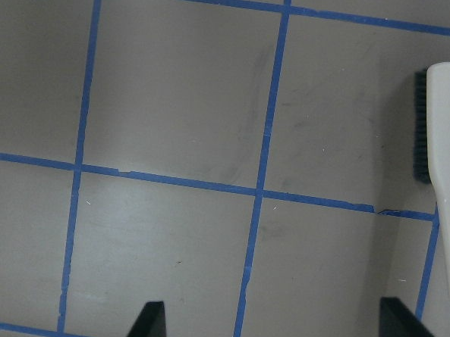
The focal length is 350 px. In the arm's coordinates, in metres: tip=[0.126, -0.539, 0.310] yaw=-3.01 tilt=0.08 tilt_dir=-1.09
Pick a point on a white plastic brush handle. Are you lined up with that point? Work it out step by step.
White plastic brush handle: at (444, 76)
Spot straight below the gripper: (261, 220)
Gap right in the image ≈ 0.213 m
Gap up in the image ≈ 0.171 m
Image right, in the arm's axes = (cos(yaw), sin(yaw)) = (cos(-3.01), sin(-3.01)) = (-0.991, -0.131)
Image up, in the arm's axes = (-sin(yaw), cos(yaw)) = (0.131, -0.991)
Move = gap right × image right + gap up × image up = 0.213 × (-0.991, -0.131) + 0.171 × (0.131, -0.991) = (-0.189, -0.197) m
New position = tip + move = (0.126, -0.539) + (-0.189, -0.197) = (-0.063, -0.736) m
Distance to move = √((-0.189)² + (-0.197)²) = 0.273 m
Lined up (within 0.02 m)? 0.273 ≥ 0.02, so no
